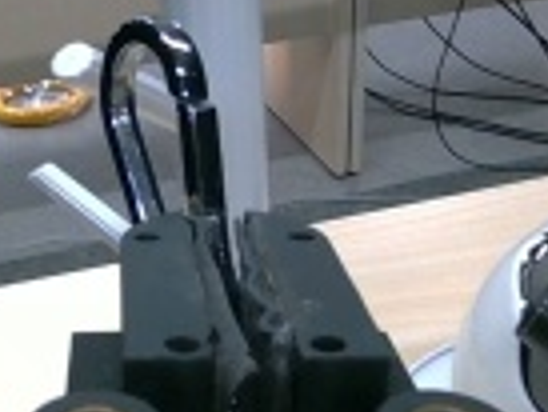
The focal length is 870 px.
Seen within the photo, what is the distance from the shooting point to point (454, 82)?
2245mm

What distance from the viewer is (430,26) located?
2.276 m

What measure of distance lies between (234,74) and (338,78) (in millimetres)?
1665

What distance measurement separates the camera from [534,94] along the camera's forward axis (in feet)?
7.350

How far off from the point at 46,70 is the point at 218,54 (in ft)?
4.936

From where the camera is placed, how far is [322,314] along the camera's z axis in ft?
0.284

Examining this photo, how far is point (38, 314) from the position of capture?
1.424 ft

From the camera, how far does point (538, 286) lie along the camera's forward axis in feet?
0.911

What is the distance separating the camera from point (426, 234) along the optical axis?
1.668ft

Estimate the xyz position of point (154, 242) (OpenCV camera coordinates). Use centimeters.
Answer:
(-1.4, 0.4, 10.2)

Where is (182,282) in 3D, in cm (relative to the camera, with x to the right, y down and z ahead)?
(-1.0, 0.8, 9.1)

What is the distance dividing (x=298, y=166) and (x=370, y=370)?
187.4 cm

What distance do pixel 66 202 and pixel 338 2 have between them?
1.586 metres

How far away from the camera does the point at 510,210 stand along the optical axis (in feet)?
1.743
